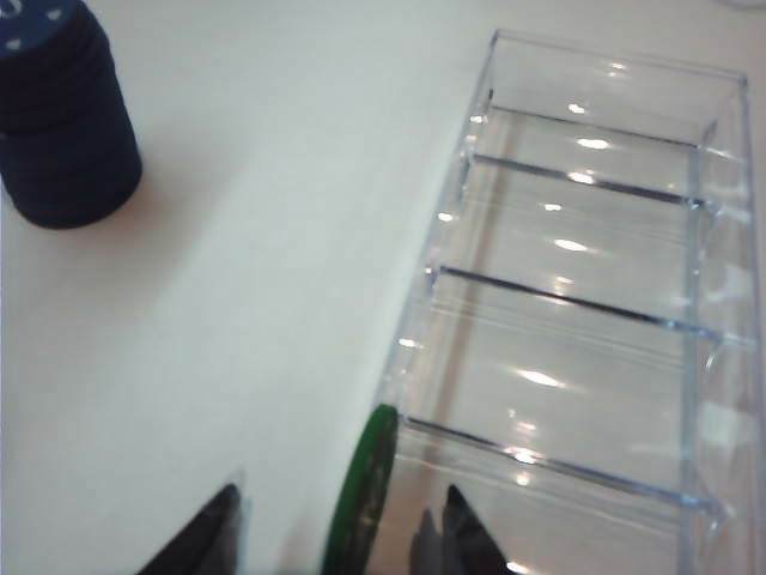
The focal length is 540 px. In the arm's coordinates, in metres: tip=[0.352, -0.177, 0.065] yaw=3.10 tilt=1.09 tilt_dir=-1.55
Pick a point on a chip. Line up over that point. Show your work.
Chip: pixel (363, 484)
Where the gripper would land: (340, 506)
Gap right in the image ~ 0.005 m
Gap up in the image ~ 0.002 m
Image right, in the arm's axes = (cos(yaw), sin(yaw)) = (cos(3.10), sin(3.10)) = (-0.999, 0.042)
Image up, in the arm's axes = (-sin(yaw), cos(yaw)) = (-0.042, -0.999)
Move = gap right * image right + gap up * image up = 0.005 * (-0.999, 0.042) + 0.002 * (-0.042, -0.999) = (-0.005, -0.002) m
Goal = tip + move = (0.352, -0.177) + (-0.005, -0.002) = (0.347, -0.179) m
Distance to move = sqrt((-0.005)**2 + (-0.002)**2) = 0.005 m
Lined up already (within 0.02 m)? 0.005 < 0.02, so yes
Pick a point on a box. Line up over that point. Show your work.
Box: pixel (575, 336)
Where the gripper would land: (340, 506)
Gap right in the image ~ 0.053 m
Gap up in the image ~ 0.050 m
Image right, in the arm's axes = (cos(yaw), sin(yaw)) = (cos(3.10), sin(3.10)) = (-0.999, 0.042)
Image up, in the arm's axes = (-sin(yaw), cos(yaw)) = (-0.042, -0.999)
Move = gap right * image right + gap up * image up = 0.053 * (-0.999, 0.042) + 0.050 * (-0.042, -0.999) = (-0.055, -0.048) m
Goal = tip + move = (0.352, -0.177) + (-0.055, -0.048) = (0.297, -0.225) m
Distance to move = sqrt((-0.055)**2 + (-0.048)**2) = 0.073 m
Lined up already (within 0.02 m)? 0.073 >= 0.02, so no
